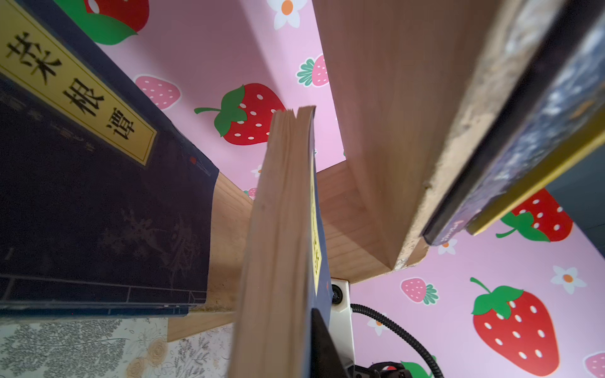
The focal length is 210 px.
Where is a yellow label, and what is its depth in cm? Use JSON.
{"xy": [45, 74], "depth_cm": 10.8}
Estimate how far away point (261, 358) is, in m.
0.060
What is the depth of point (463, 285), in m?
0.605
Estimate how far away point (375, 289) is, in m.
0.673
